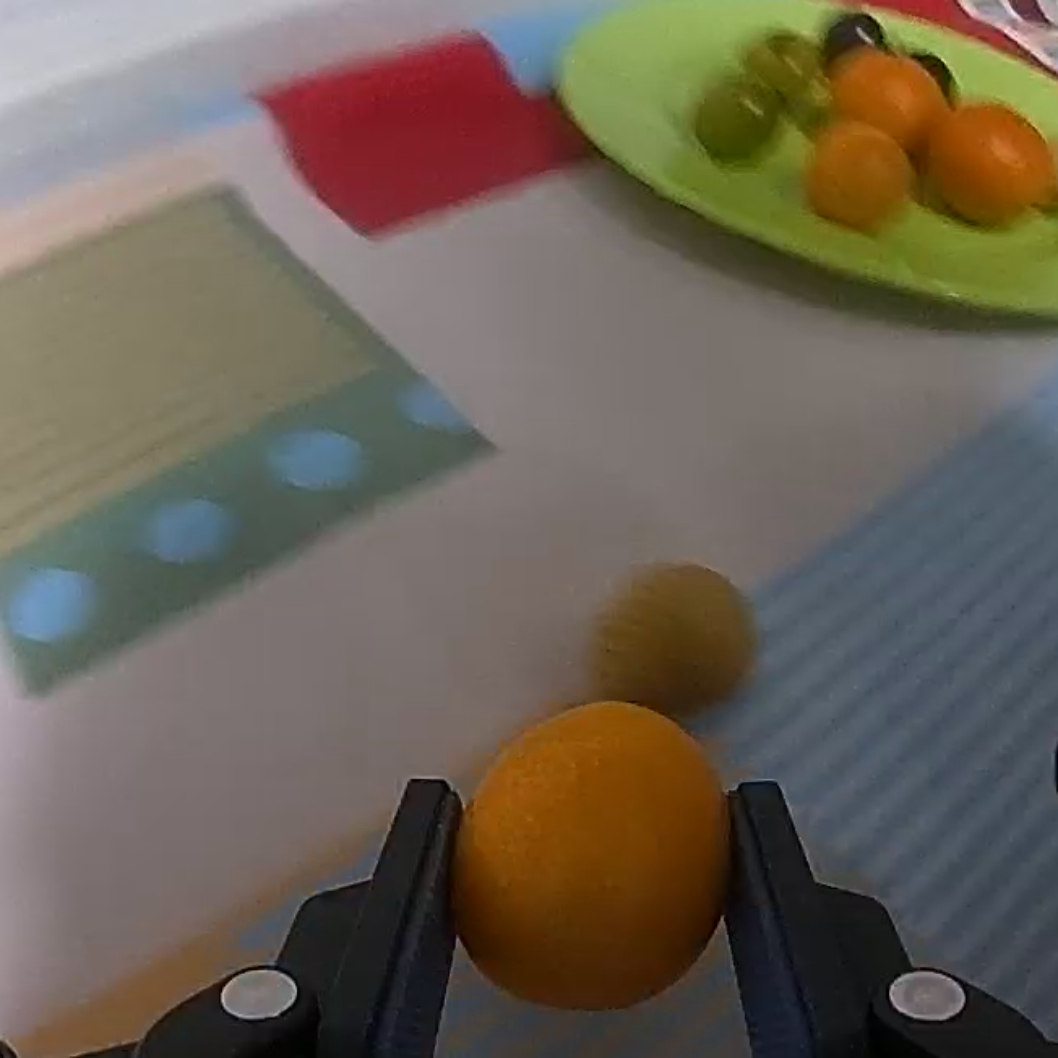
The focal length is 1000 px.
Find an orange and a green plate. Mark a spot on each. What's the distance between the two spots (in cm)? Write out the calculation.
Orange: pixel (588, 886), depth ~ 9.7 cm
Green plate: pixel (633, 80), depth ~ 29.4 cm
Gap in the image plane ~ 18.6 cm
Depth gap = 29.4 - 9.7 = 19.7 cm
Distance = sqrt(gap in the image plane**2 + depth gap**2) = sqrt(18.6**2 + 19.7**2) = 27.1 cm
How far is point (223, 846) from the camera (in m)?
0.145
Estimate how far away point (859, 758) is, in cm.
16.4
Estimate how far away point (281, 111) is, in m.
0.269
